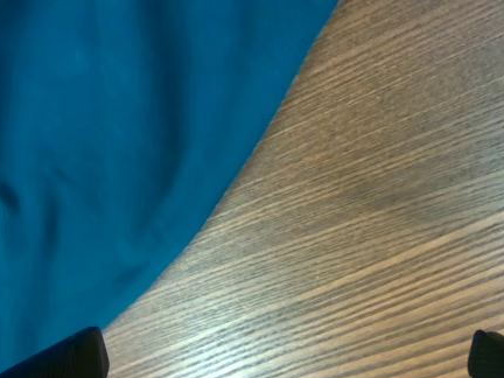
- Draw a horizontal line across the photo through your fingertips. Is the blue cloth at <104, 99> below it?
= no
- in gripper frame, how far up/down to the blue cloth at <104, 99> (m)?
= 0.046 up
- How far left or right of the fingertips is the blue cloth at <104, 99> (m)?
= 0.087 to the left
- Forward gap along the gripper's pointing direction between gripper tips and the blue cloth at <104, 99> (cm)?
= 10.1
